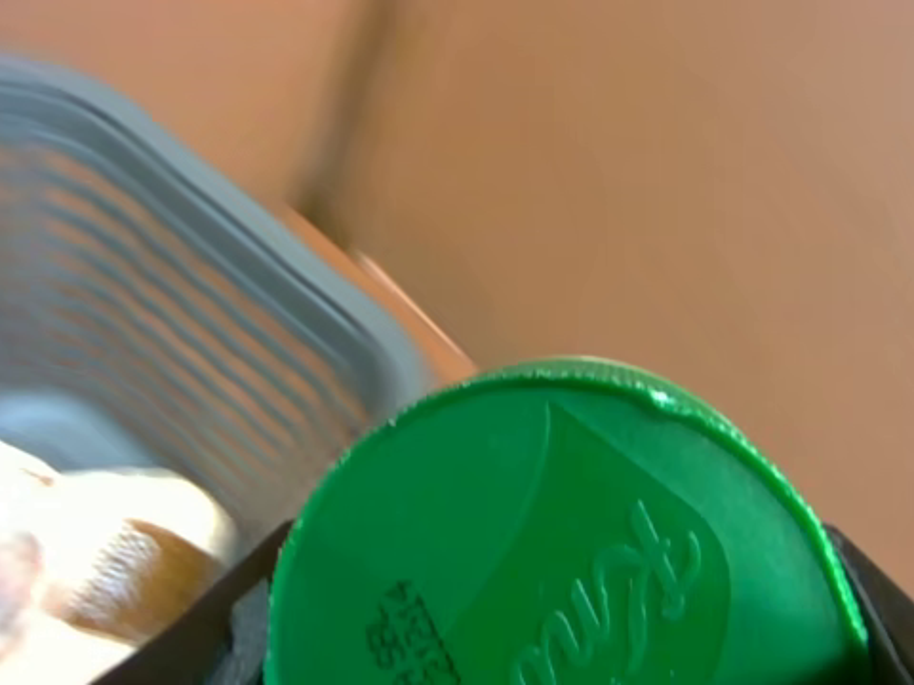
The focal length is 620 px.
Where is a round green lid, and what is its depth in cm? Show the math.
Position in the image: (553, 535)
Edge pixels: (298, 522), (817, 522)
Span in the image = 817 − 298 = 519 px
Real span ≈ 5.8 cm
Depth = focal length × real span / span in the image = 620 × 5.8 / 519 = 6.9 cm
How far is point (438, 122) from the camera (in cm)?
65.6
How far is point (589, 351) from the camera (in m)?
0.668
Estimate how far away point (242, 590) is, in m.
0.070
